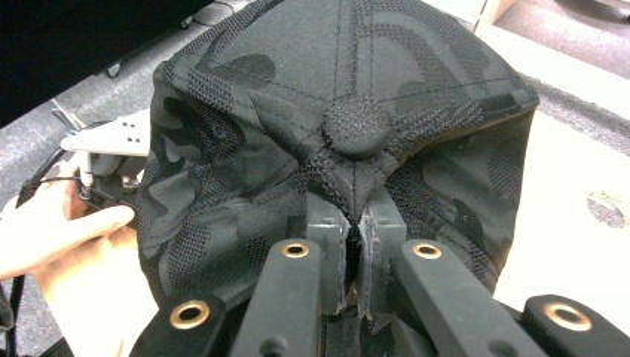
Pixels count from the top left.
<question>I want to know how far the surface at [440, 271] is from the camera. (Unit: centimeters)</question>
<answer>6.9</answer>
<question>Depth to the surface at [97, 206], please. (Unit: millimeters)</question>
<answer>317</answer>
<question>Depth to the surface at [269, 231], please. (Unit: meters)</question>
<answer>0.104</answer>
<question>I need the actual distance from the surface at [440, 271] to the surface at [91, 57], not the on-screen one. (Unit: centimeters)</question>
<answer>163.1</answer>
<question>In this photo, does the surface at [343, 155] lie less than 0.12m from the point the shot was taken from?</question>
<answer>Yes</answer>
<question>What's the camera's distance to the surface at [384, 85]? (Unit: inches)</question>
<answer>4.2</answer>
